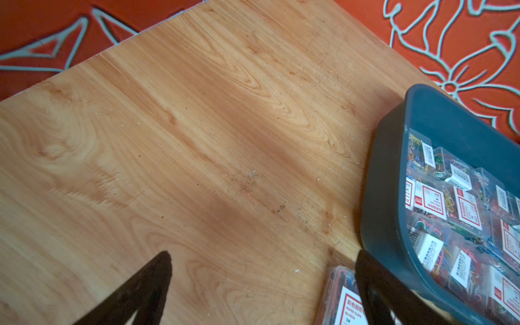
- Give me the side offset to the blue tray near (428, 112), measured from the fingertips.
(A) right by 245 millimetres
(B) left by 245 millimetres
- A
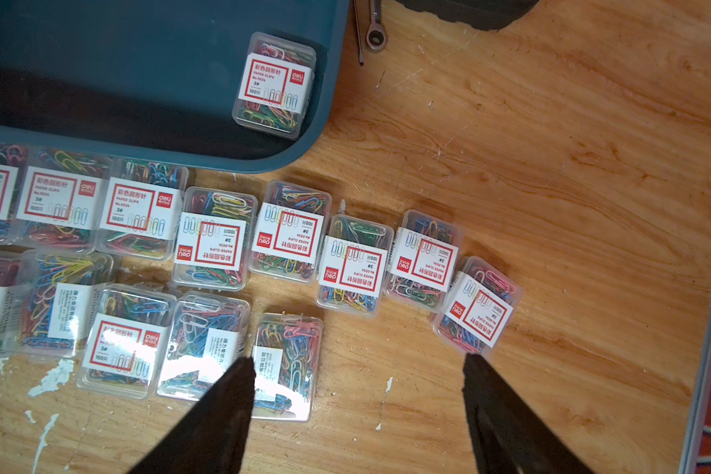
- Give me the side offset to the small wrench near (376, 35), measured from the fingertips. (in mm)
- right by 12 millimetres
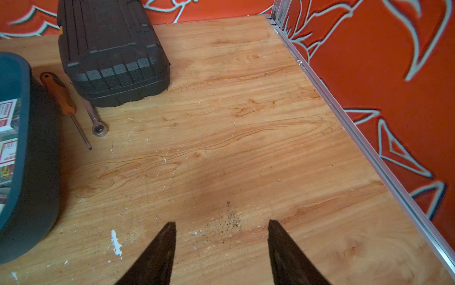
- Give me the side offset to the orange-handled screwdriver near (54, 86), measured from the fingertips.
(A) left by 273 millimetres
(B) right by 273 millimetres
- A
